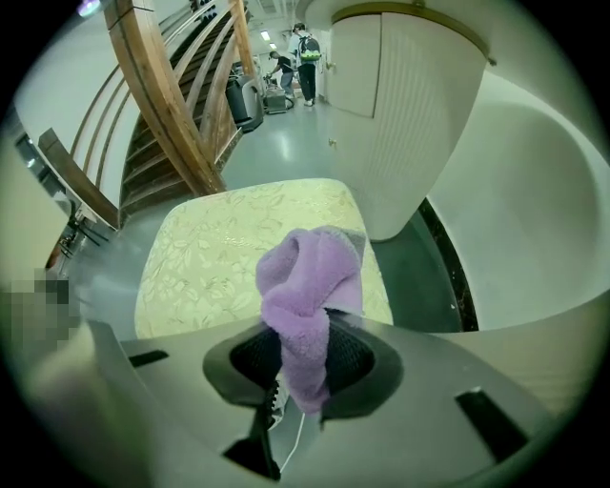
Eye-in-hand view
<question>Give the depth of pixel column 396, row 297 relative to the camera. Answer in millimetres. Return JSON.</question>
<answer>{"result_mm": 479}</answer>
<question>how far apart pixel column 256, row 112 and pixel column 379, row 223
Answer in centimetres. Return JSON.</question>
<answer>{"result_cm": 213.9}</answer>
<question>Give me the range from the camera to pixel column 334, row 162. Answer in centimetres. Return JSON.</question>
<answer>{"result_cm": 46.0}</answer>
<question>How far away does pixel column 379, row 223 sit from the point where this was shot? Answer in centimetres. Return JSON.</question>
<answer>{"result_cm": 49.5}</answer>
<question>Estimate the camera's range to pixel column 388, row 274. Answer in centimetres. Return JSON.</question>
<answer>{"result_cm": 52.8}</answer>
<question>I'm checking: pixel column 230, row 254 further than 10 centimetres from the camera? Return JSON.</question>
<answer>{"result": true}</answer>
